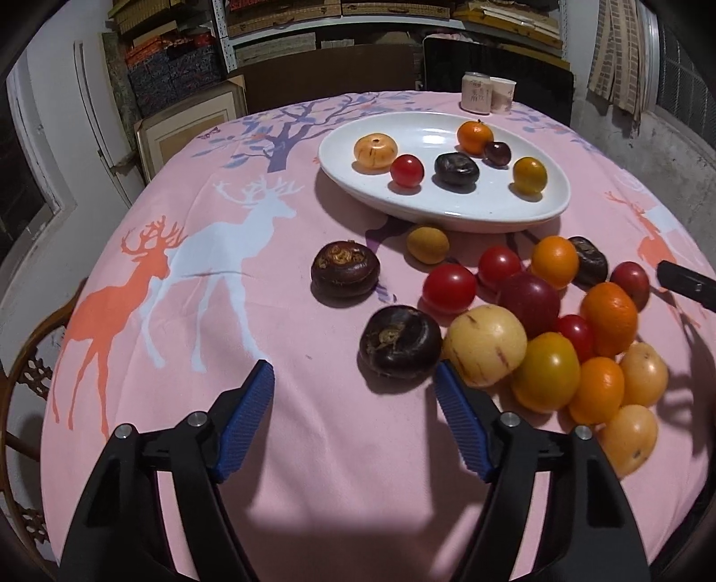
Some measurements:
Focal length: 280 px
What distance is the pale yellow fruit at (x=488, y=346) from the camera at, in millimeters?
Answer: Around 101 mm.
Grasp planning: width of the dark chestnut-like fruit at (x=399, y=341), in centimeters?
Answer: Around 3.9 cm.
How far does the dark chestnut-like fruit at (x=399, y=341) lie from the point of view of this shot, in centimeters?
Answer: Around 12.4 cm.
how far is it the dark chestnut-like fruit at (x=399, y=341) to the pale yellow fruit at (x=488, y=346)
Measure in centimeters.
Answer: Around 4.1 cm.
